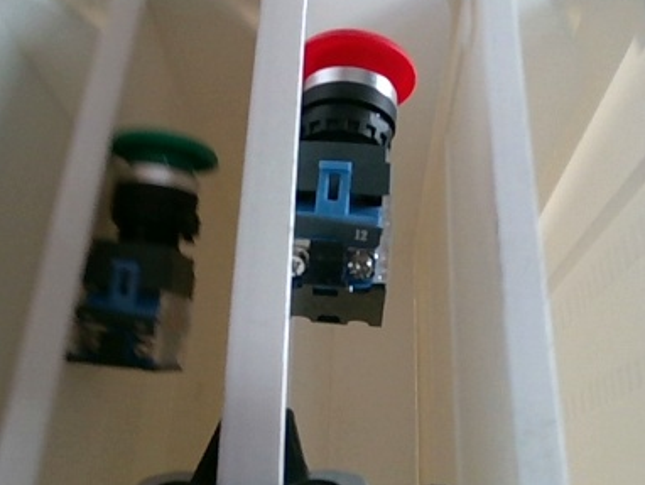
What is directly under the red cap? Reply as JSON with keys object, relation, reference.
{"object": "silver ring", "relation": "under", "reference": "red cap"}
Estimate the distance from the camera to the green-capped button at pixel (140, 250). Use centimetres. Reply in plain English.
The camera is 20.7 cm from the green-capped button at pixel (140, 250).
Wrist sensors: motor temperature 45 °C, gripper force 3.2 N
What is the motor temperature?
The motor temperature is 45 °C.
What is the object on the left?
It is a push button with a green cap and a black and blue body.
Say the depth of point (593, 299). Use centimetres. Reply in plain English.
The depth is 30.1 cm.
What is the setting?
It looks like the inside of a pale cream container split up by white dividers.
